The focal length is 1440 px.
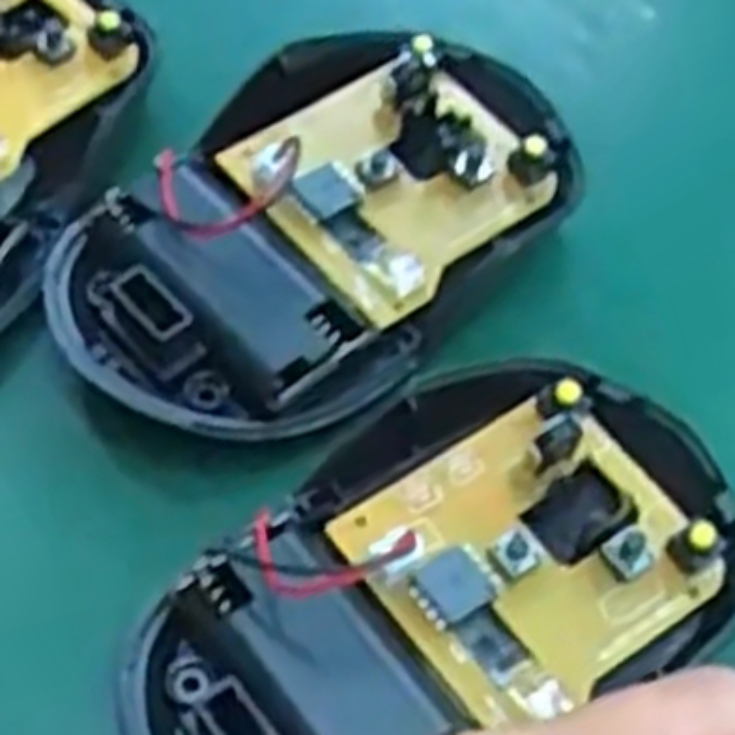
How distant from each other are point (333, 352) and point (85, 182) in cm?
5.6

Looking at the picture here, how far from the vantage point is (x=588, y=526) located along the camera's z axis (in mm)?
217

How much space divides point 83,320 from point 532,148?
0.273ft

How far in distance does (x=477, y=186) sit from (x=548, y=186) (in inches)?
0.52

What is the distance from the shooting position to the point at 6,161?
24.4 centimetres

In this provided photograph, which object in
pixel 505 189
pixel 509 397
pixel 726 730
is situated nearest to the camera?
pixel 726 730

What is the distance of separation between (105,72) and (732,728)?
0.160 m

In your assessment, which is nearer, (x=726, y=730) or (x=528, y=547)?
(x=726, y=730)

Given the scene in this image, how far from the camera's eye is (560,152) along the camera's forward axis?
0.258 m

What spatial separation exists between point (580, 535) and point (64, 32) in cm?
13.0

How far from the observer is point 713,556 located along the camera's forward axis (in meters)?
0.217

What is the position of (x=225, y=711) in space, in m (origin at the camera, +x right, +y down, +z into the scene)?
(-0.019, 0.046, 0.190)

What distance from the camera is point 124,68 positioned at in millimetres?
264

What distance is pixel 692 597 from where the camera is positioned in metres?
0.217

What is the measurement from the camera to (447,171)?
0.843 ft

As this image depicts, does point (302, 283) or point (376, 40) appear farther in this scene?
point (376, 40)

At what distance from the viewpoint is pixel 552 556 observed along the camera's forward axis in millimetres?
216

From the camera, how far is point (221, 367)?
0.229 metres

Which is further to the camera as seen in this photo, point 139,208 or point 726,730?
point 139,208

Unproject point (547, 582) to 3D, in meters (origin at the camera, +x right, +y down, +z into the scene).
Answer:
(0.026, 0.032, 0.213)

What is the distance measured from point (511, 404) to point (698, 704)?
66 millimetres

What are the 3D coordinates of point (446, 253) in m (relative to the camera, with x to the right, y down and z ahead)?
(0.013, -0.019, 0.248)

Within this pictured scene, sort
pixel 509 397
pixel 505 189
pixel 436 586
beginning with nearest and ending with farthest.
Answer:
1. pixel 436 586
2. pixel 509 397
3. pixel 505 189
